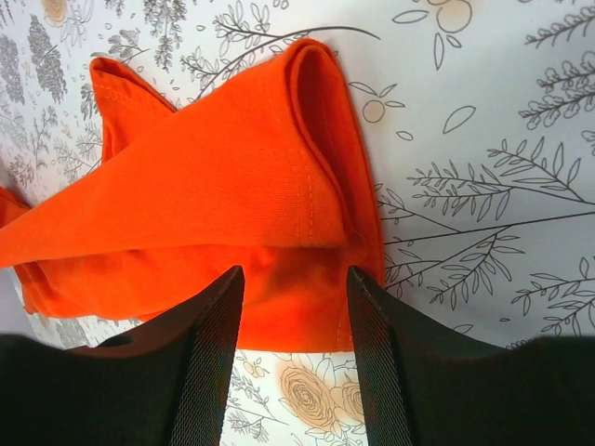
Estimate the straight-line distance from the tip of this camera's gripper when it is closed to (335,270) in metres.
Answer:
0.019

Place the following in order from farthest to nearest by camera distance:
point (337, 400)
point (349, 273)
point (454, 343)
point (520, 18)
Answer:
point (337, 400), point (349, 273), point (520, 18), point (454, 343)

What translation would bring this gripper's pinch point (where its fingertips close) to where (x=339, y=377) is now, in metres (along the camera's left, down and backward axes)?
(-0.023, 0.058, -0.036)

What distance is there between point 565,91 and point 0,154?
1.878ft

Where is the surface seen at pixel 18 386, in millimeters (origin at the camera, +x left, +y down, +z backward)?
(27, 16, -35)

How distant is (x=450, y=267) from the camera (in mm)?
130

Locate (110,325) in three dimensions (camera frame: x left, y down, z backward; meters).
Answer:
(0.202, 0.106, -0.391)

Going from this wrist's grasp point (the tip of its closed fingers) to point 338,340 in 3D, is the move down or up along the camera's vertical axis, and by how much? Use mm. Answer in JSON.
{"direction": "down", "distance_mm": 34}

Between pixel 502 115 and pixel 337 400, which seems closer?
pixel 502 115

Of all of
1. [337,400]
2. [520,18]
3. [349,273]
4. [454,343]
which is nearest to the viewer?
[454,343]

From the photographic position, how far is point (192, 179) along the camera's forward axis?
17.6cm

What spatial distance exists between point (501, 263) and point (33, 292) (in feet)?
1.757

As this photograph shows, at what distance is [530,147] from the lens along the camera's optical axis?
0.338ft

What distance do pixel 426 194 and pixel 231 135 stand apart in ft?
0.272

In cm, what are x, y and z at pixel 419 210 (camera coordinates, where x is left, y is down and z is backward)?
(-4.4, -0.6, -13.0)

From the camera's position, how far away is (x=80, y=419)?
0.045 m

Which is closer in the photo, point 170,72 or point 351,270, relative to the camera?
point 351,270

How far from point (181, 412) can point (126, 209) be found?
0.562 feet

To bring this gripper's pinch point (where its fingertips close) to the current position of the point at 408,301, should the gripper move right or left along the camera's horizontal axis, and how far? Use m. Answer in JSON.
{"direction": "right", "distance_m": 0.046}

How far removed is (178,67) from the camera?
188mm

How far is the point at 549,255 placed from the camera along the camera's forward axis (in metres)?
0.109

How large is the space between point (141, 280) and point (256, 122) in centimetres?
15.5

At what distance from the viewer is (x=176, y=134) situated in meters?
0.175

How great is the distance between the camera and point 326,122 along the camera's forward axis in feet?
0.446

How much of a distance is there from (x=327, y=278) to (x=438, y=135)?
7.4 cm

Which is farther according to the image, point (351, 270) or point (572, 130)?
point (351, 270)

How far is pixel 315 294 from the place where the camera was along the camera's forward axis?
0.540 ft
